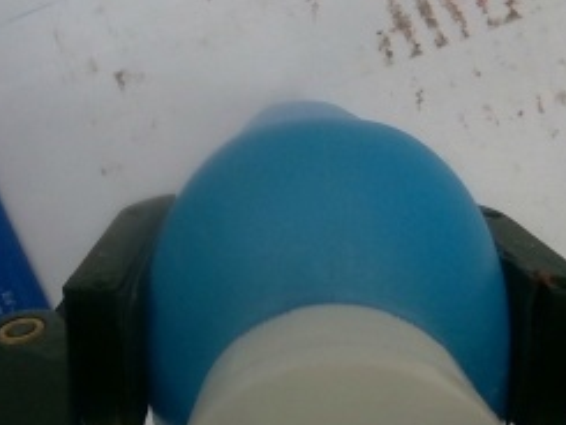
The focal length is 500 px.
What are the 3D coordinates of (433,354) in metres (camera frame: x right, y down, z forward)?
(0.017, 0.016, 0.058)

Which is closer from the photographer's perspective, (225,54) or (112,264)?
(112,264)

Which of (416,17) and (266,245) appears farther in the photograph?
(416,17)

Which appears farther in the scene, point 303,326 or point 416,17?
point 416,17

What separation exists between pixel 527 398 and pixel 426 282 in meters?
0.027

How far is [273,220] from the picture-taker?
0.075m

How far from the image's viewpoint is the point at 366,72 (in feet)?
0.656

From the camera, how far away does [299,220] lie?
2.92 inches

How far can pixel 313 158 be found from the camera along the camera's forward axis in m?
0.080

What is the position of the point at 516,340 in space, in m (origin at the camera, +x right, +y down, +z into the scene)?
(0.037, 0.021, 0.082)

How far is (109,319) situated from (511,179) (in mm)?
184

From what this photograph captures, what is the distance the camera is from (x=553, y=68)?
0.665ft

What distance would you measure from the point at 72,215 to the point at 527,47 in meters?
0.196

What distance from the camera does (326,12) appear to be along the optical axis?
195 millimetres

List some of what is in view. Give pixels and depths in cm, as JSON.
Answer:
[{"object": "blue bottle", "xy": [329, 236], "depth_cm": 7.3}]

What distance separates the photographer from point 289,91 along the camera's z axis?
20.0 centimetres

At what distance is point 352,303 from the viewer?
0.226 feet

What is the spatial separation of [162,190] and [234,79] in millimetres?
54
